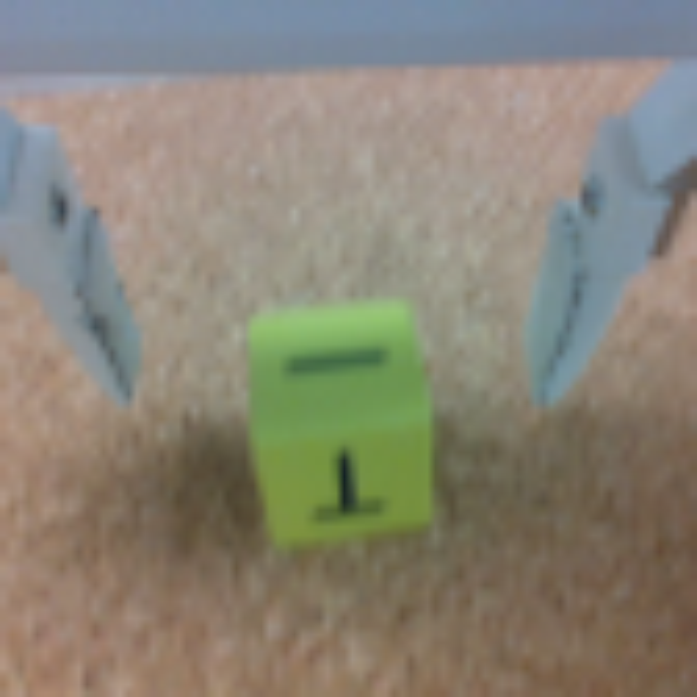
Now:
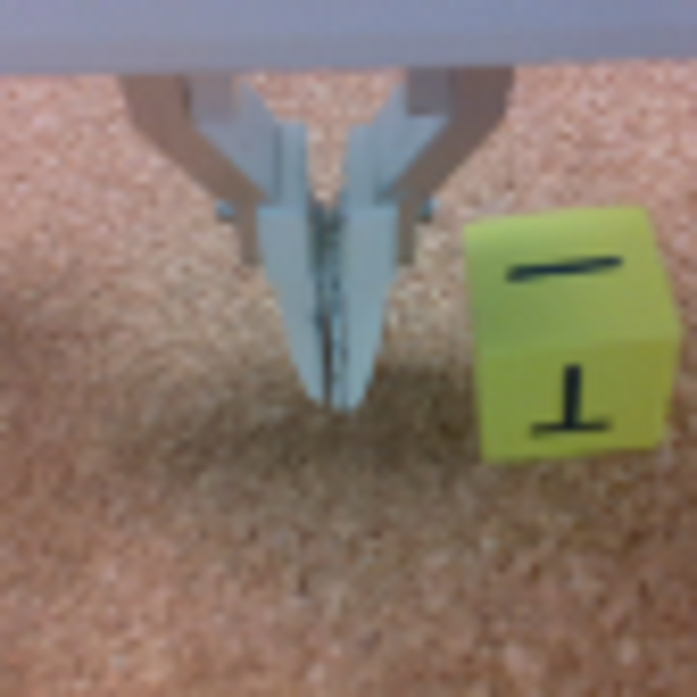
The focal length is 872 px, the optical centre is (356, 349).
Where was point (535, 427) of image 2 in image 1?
[317, 510]
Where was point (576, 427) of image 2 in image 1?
[354, 509]
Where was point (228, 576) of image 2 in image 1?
[13, 674]
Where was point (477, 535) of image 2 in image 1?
[262, 619]
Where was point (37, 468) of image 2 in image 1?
out of view
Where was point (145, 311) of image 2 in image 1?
out of view
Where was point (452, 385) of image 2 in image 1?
[250, 471]
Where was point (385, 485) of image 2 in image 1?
[179, 573]
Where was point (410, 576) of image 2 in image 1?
[195, 664]
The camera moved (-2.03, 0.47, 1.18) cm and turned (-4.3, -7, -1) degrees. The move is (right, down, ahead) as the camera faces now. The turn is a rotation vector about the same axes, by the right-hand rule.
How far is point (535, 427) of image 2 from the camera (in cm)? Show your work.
Match in image 1: (317, 510)
Lens distortion: small
With the camera's turn undone = (317, 510) rotated by (4.3, 7, 1) degrees = (421, 444)
Disparity in x = 421 - 535 = -114 px
Pixels from centre = 421 - 356 = 65 px
Depth = (focal length * move right - pixels from centre * move ahead) / disparity = (872 * (-2.03) - 65 * 1.18) / (-114) = (-1770.16 - 76.7) / (-114) = -1846.86 / (-114) = 16.2 cm
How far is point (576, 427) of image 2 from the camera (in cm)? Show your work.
Match in image 1: (354, 509)
Lens distortion: small
With the camera's turn undone = (354, 509) rotated by (4.3, 7, 1) degrees = (458, 444)
Disparity in x = 458 - 576 = -118 px
Pixels from centre = 458 - 356 = 102 px
Depth = (focal length * move right - pixels from centre * move ahead) / disparity = (872 * (-2.03) - 102 * 1.18) / (-118) = (-1770.16 - 120.36) / (-118) = -1890.52 / (-118) = 16.0 cm
